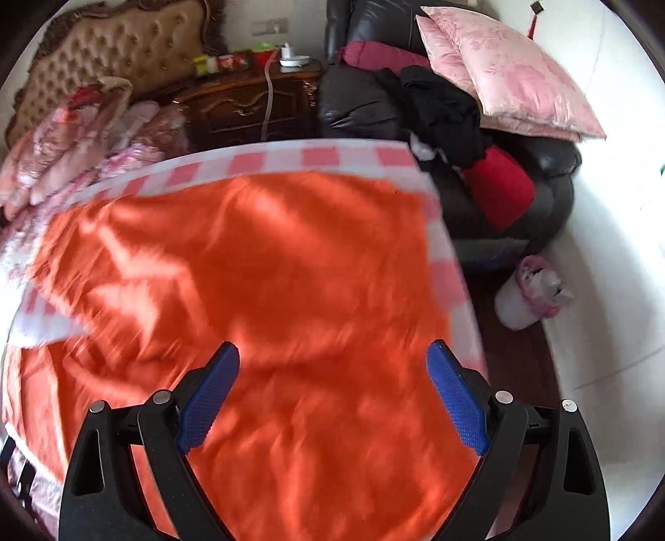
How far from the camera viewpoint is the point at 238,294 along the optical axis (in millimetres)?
210

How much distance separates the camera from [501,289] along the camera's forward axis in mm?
859

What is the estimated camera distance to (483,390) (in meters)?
0.071

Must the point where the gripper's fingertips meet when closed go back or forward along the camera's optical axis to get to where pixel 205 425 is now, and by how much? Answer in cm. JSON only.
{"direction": "back", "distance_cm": 5.8}

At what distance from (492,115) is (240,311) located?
668 millimetres

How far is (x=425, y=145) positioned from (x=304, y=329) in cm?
57.9

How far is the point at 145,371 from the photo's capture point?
17.3 centimetres

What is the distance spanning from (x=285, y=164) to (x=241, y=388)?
11.62 inches

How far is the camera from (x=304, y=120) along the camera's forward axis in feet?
2.821

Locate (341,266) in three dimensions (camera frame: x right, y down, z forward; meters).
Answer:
(0.007, -0.008, 0.227)

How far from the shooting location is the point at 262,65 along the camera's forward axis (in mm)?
762

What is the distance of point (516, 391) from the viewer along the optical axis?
0.709m

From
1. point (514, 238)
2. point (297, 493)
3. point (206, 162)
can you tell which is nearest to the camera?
point (297, 493)

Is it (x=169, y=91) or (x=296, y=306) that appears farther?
(x=169, y=91)

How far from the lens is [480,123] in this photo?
539mm

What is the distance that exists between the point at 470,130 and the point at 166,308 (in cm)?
67.7

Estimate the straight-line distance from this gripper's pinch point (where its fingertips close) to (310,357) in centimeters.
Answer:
5.6

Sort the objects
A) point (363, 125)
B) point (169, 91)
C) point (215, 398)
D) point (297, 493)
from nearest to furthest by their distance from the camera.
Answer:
point (215, 398) < point (297, 493) < point (363, 125) < point (169, 91)

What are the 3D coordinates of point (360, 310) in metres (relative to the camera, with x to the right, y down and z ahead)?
(0.022, 0.028, 0.206)

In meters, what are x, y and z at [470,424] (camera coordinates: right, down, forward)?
(0.045, 0.048, 0.065)

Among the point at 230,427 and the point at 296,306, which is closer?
the point at 230,427

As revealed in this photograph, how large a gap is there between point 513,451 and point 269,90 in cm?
102.3

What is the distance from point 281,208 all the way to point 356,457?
235mm

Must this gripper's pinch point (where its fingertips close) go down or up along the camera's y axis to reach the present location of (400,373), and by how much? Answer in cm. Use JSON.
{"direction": "down", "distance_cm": 3.7}

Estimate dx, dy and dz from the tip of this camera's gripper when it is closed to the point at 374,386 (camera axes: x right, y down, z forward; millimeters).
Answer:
(29, 45, 48)

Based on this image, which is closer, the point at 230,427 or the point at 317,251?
the point at 230,427

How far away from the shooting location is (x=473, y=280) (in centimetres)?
93.9
